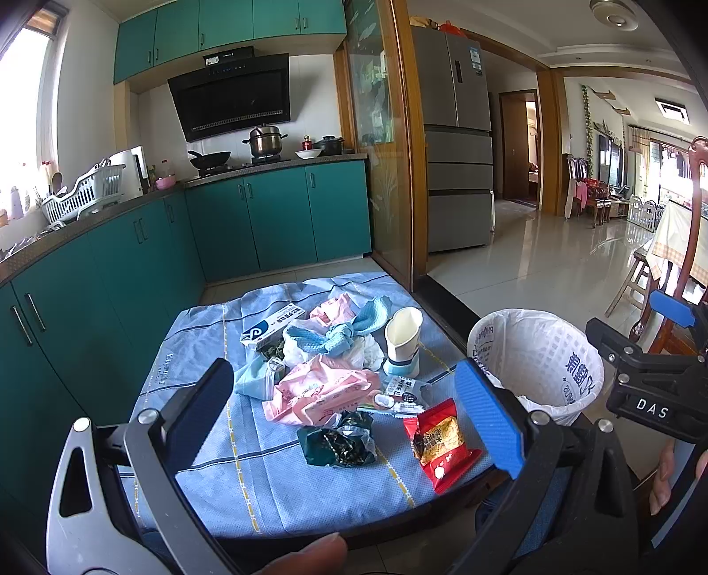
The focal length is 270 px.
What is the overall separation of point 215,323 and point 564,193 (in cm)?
459.1

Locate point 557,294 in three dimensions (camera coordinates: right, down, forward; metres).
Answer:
(1.388, 0.067, 1.364)

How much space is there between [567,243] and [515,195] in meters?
2.553

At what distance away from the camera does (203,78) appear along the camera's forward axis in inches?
52.06

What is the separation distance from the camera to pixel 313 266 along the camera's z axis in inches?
78.14

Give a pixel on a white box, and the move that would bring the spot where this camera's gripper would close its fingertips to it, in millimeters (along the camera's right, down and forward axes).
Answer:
(272, 327), offset (-123, 41, 330)

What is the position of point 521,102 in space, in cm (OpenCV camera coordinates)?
(325.4, -332.0, 330.6)

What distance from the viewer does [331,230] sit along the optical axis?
75.33 inches

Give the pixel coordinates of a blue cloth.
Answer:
(195, 345)

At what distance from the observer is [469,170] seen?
70.35 inches

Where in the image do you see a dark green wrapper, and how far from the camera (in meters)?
(339, 442), 0.242 meters

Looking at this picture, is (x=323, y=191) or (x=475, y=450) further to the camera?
(x=323, y=191)

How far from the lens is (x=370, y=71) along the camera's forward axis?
1.336 meters

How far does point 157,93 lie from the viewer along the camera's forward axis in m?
1.483

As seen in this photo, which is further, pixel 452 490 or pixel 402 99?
pixel 402 99

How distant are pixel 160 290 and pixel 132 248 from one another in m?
0.289

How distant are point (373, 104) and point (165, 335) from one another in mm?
1761

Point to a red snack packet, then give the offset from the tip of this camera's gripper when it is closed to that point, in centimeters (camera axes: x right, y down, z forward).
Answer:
(438, 438), offset (9.7, 12.2, 10.3)

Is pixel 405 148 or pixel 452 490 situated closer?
pixel 452 490

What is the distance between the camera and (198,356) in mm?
438

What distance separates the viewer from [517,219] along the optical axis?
115.81 inches

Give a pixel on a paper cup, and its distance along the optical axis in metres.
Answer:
(401, 339), 0.320 metres

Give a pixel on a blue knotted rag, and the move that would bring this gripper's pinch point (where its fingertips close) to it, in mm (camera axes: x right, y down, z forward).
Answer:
[341, 332], offset (-3, 30, 234)
